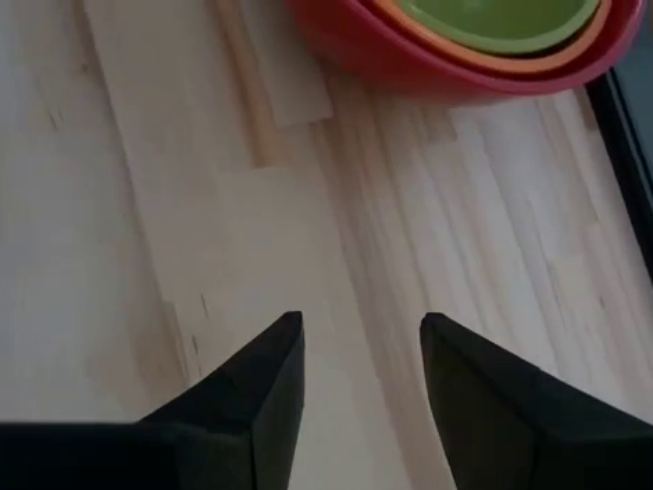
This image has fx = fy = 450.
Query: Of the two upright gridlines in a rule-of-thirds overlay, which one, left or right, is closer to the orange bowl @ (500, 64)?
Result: right
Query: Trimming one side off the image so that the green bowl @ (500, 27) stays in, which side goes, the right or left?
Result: left
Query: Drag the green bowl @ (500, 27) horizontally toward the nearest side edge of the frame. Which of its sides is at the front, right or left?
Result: right
